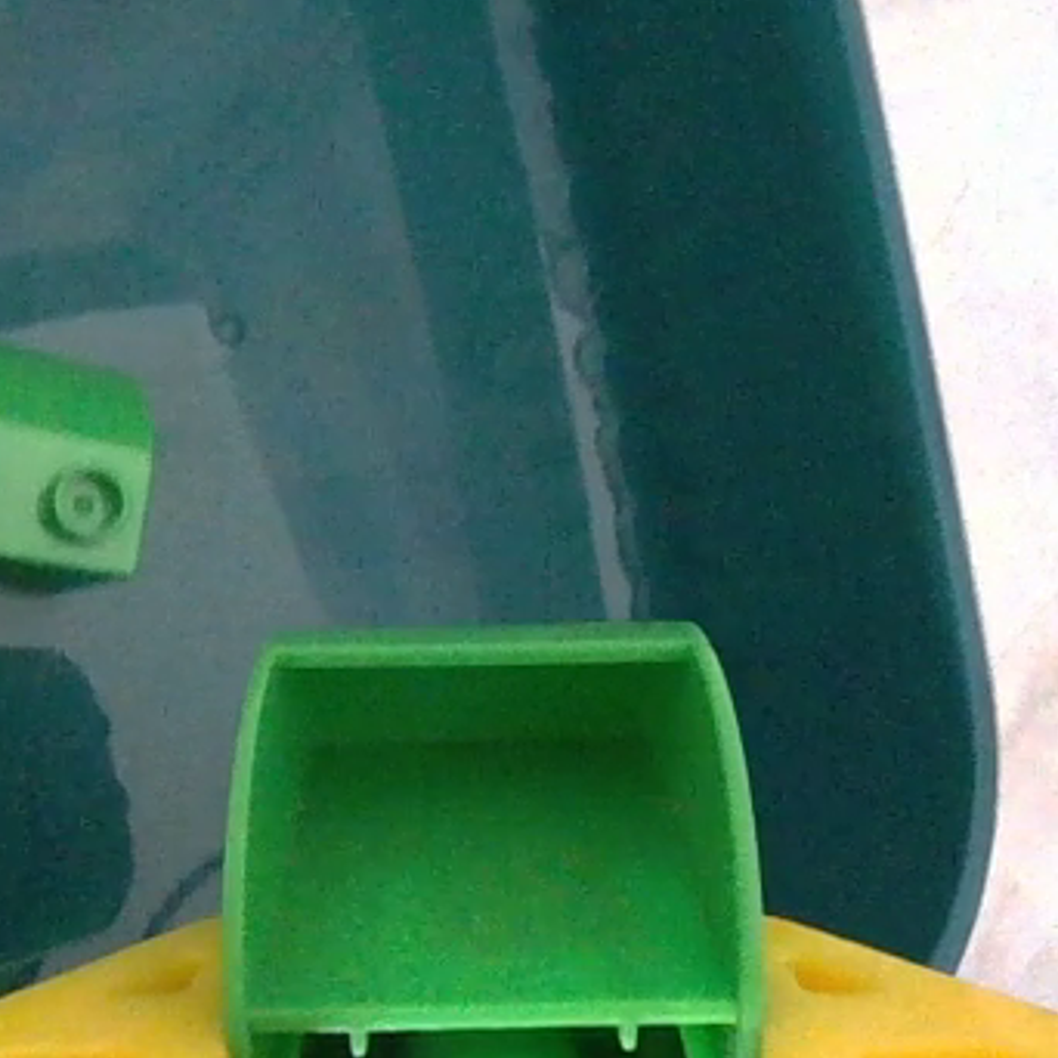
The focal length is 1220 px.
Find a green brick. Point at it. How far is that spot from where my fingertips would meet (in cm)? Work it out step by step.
Where the fingertips would meet: pixel (493, 983), depth ≈ 9.3 cm
Green brick: pixel (490, 846), depth ≈ 8.5 cm
Forward = object depth − fingertip depth = 8.5 − 9.3 = -0.8 cm
Right of the fingertips ≈ 0.0 cm
Down from the fingertips ≈ -1.3 cm
Total distance = √(forward² + right² + down²) = √((-0.8)² + 0.0² + (-1.3)²) = 1.5 cm
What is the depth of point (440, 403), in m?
0.210
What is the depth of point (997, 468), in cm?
29.7
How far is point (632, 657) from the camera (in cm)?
8.5
